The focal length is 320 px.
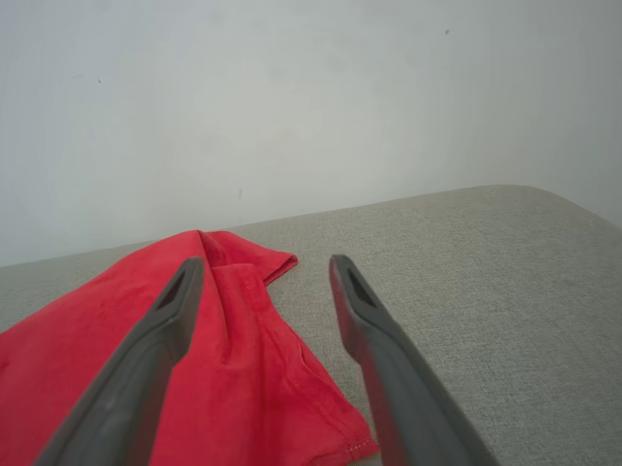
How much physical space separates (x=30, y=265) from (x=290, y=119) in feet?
1.537

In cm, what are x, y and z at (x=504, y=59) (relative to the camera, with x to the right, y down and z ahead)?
(29.6, -26.7, 50.8)

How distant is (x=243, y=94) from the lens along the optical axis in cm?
50.8

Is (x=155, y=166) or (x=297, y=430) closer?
(x=297, y=430)

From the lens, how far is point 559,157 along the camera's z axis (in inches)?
22.93

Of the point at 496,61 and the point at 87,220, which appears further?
the point at 87,220

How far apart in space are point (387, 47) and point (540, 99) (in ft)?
0.866

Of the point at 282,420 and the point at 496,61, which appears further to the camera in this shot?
the point at 496,61

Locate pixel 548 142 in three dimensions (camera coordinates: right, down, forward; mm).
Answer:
(401, -154, 569)

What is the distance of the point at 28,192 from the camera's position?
1.831ft

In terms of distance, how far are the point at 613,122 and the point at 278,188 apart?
1.878 ft

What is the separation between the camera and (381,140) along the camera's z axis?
21.92 inches

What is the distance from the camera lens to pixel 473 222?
366 mm

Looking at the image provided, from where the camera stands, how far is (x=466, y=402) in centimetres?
19.1

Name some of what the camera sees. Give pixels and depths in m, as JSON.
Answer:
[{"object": "garment", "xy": [225, 362], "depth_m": 0.193}]

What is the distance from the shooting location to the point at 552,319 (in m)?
0.235

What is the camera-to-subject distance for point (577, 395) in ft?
0.609

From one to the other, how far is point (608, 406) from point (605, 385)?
0.047ft
